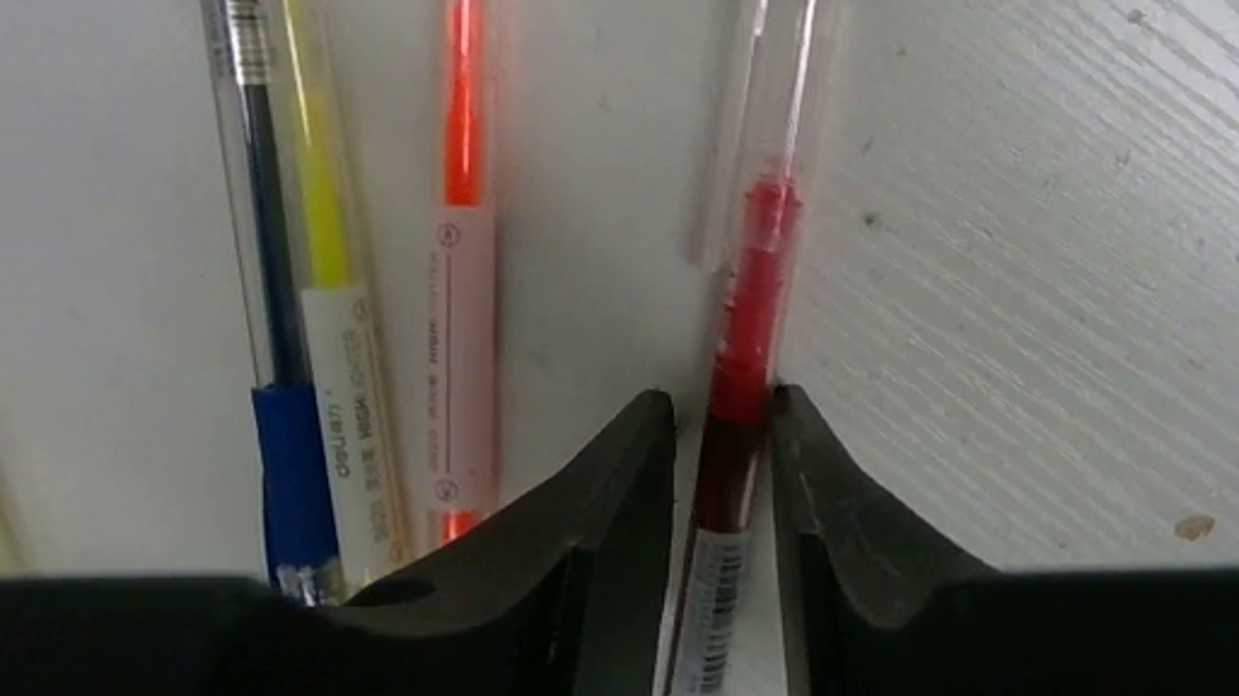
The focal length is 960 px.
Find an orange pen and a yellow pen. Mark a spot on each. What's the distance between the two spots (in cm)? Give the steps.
Orange pen: at (464, 387), depth ≈ 15.4 cm
Yellow pen: at (329, 252), depth ≈ 15.3 cm
Gap across the image ≈ 3.1 cm
Depth gap = 15.4 - 15.3 = 0.1 cm
Straight-line distance = √(gap across the image² + depth gap²) = √(3.1² + 0.1²) = 3.1 cm
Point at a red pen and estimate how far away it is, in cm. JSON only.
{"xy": [769, 131], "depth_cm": 14.8}
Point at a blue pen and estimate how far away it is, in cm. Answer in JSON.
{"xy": [298, 506], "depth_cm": 15.4}
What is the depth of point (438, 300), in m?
0.151
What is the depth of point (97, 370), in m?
0.164
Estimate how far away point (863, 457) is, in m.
0.154
